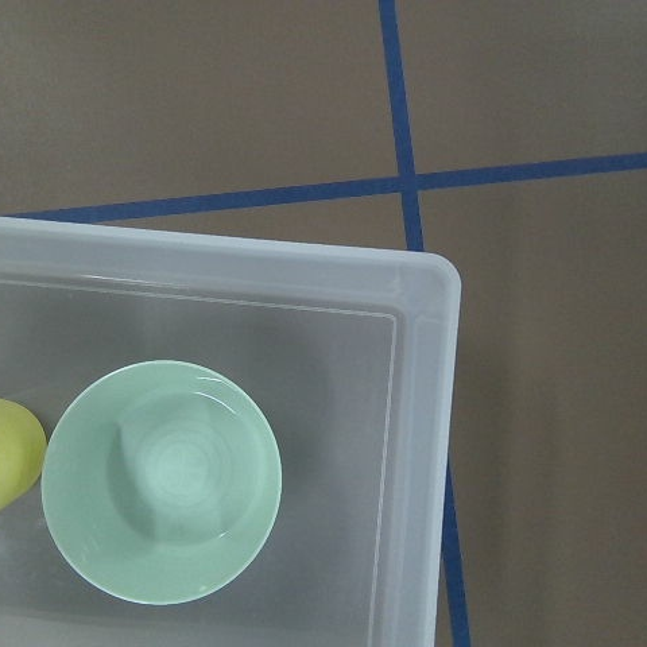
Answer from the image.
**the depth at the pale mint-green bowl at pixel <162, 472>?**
Along the camera's viewing axis, the pale mint-green bowl at pixel <162, 472> is 35.9 cm out.

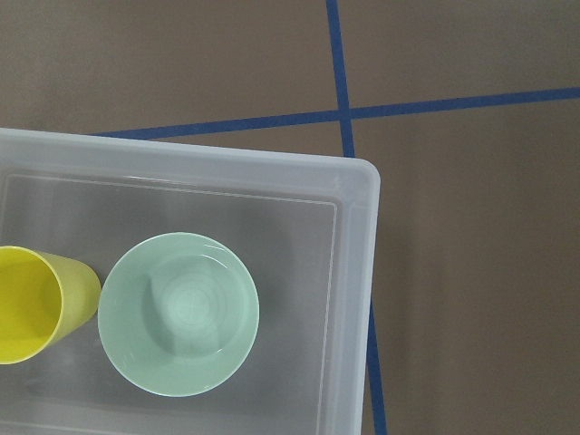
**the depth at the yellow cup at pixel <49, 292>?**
Along the camera's viewing axis, the yellow cup at pixel <49, 292> is 35.3 cm out.

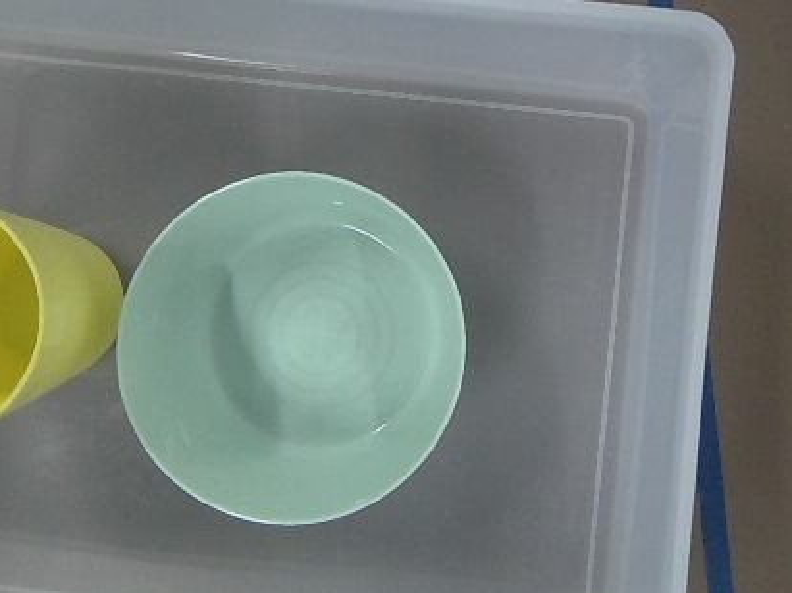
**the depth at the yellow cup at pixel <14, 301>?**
Along the camera's viewing axis, the yellow cup at pixel <14, 301> is 34.9 cm out.

